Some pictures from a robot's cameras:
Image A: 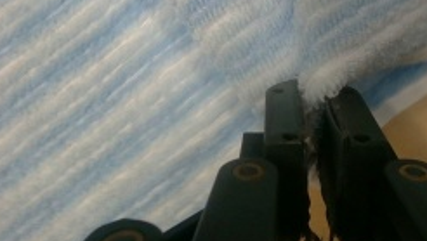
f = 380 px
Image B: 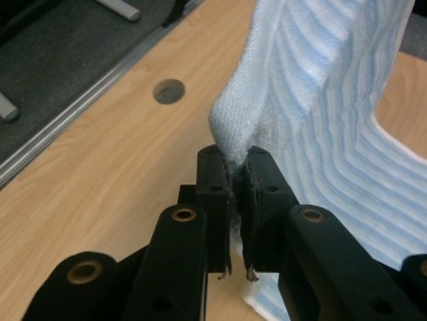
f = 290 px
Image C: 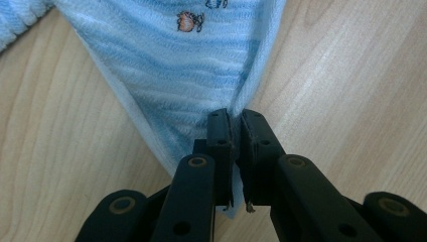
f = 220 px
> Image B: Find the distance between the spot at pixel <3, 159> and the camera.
113 cm
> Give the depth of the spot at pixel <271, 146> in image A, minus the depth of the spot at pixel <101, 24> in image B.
-138 cm
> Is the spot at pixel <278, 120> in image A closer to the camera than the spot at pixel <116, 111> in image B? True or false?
True
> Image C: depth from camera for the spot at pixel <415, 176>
12 cm
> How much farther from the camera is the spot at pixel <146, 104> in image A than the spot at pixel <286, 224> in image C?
7 cm
